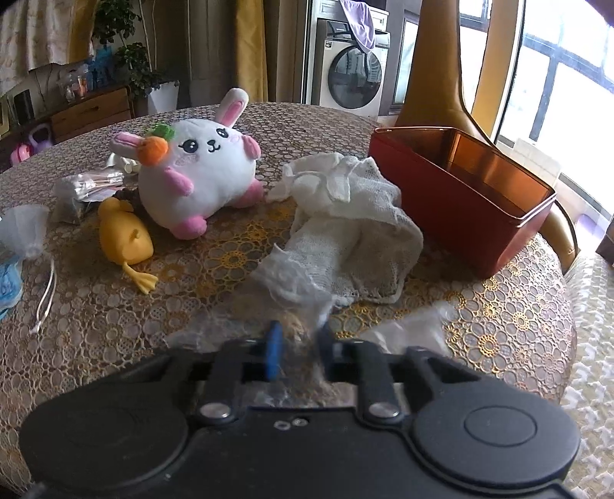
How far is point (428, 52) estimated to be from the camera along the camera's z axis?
539 mm

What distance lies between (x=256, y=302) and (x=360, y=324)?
0.067 metres

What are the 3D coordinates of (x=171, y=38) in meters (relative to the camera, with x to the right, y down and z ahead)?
(-0.775, -1.338, 1.181)

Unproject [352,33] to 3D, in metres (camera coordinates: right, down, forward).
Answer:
(0.309, -1.373, 1.291)

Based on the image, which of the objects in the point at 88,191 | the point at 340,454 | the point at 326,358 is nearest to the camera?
the point at 340,454

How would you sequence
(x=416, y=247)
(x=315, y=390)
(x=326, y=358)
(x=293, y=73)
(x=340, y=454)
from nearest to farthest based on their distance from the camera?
(x=340, y=454) → (x=326, y=358) → (x=315, y=390) → (x=416, y=247) → (x=293, y=73)

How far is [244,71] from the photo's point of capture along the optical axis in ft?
4.132

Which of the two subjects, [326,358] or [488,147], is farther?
[488,147]

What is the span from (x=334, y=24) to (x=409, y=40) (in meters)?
0.869

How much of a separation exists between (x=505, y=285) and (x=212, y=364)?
242mm

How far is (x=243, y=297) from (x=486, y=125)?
916mm

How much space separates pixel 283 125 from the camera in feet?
1.446

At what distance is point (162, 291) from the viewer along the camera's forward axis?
0.602 ft

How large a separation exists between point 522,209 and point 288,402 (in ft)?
1.169

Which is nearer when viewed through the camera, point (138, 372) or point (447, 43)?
point (138, 372)

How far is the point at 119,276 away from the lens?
190 millimetres

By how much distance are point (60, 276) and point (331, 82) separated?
1.774m

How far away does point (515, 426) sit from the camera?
4.4 centimetres

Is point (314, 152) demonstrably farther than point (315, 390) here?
Yes

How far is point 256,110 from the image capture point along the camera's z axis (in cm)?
50.7

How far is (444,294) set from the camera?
0.195 m

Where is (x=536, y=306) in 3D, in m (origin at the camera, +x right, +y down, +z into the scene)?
(0.208, 0.039, 0.187)

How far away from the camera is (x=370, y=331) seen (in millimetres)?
170
